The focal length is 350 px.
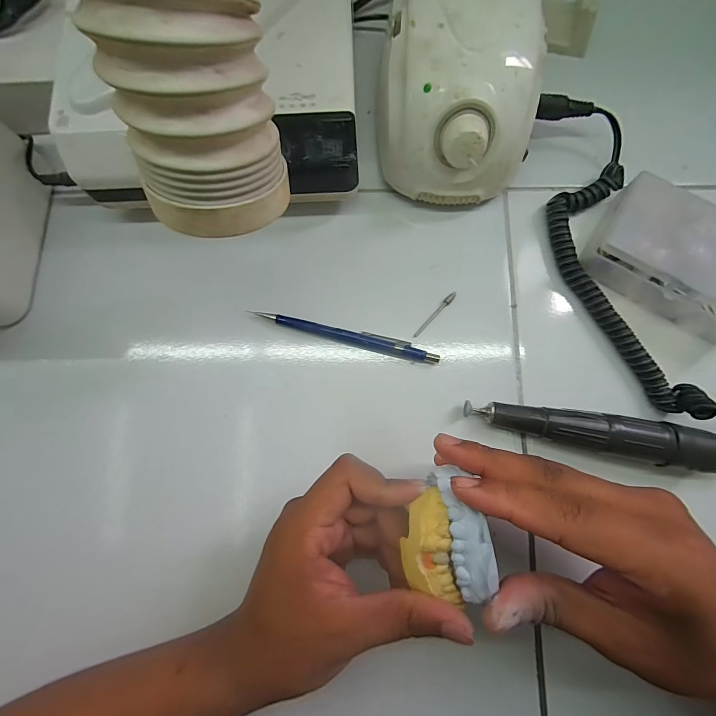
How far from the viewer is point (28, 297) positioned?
0.264 m

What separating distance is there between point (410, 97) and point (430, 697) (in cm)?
38.6

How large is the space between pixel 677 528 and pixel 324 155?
0.261 meters

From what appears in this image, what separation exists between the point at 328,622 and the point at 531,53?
33.1cm

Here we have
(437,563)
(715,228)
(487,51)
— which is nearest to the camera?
(437,563)

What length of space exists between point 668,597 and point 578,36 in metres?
0.389

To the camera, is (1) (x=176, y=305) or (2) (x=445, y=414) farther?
(1) (x=176, y=305)

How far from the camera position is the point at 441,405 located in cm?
24.9

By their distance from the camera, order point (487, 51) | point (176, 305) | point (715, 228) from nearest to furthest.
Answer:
point (487, 51), point (715, 228), point (176, 305)

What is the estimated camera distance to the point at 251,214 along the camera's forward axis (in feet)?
0.481

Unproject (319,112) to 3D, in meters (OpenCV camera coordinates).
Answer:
(-0.023, -0.150, 0.213)

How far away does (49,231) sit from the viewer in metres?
0.276

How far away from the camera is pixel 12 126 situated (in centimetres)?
24.5

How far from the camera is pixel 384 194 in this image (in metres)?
0.276

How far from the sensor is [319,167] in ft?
0.751

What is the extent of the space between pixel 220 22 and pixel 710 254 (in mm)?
301

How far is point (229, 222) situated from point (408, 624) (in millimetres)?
195

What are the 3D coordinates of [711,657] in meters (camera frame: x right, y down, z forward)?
(0.134, 0.114, 0.133)

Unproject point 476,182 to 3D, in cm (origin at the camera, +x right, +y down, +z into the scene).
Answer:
(8.4, -12.4, 24.7)

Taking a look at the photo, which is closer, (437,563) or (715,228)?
(437,563)

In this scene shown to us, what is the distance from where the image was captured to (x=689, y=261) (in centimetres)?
22.8

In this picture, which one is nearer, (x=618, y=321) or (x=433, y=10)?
(x=433, y=10)

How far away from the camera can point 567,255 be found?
259 millimetres
